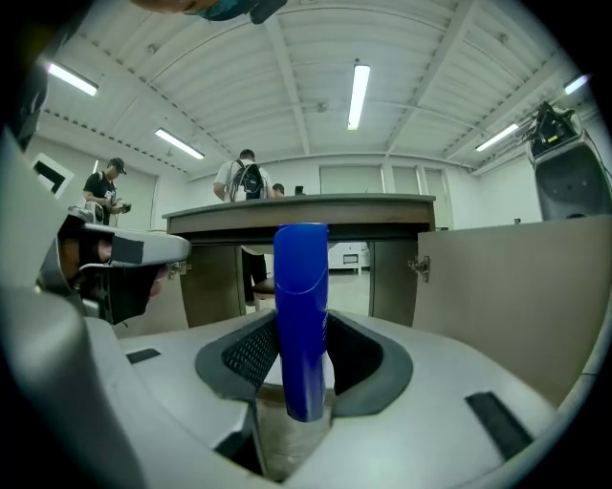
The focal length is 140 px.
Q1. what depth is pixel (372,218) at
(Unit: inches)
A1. From the viewpoint of this photo, pixel (372,218) is 11.4 in away.

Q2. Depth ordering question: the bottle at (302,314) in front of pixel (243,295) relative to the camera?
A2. yes

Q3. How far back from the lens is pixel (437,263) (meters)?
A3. The depth of pixel (437,263) is 0.230 m.

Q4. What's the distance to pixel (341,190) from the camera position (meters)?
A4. The camera sees pixel (341,190) at a depth of 3.036 m.

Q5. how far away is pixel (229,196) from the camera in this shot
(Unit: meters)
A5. The camera is separated from pixel (229,196) by 1.166 m.

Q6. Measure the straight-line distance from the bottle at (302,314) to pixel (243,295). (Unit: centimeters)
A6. Pixel (243,295) lies at a distance from the bottle at (302,314) of about 78.8 cm.

